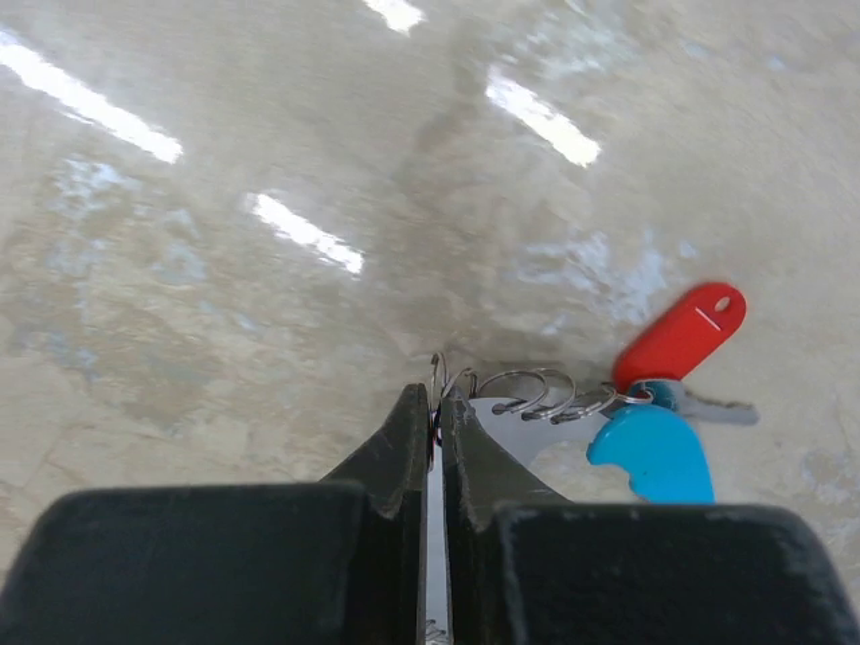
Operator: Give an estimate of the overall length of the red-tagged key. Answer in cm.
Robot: 4.8
